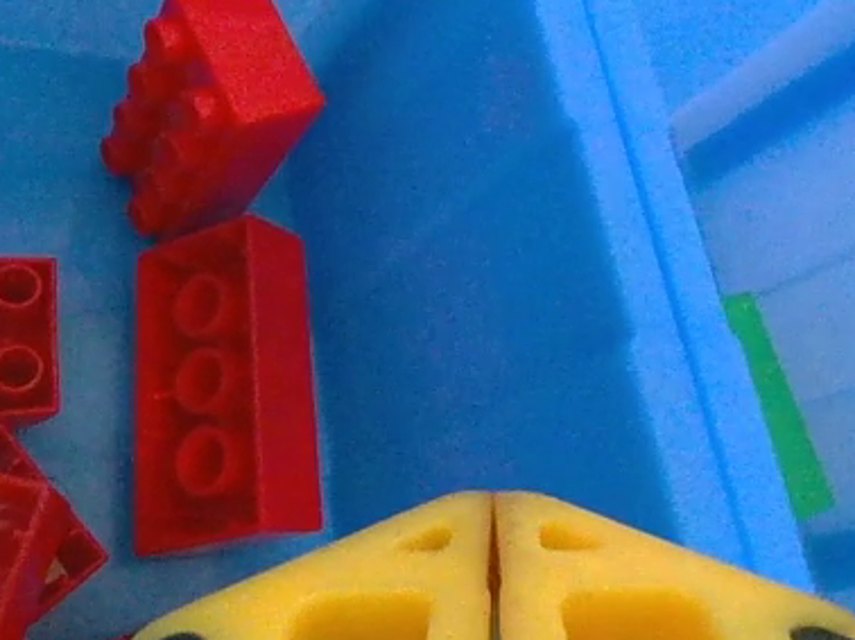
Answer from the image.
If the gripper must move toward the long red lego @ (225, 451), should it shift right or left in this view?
left
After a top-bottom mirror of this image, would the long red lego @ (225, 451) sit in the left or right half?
left
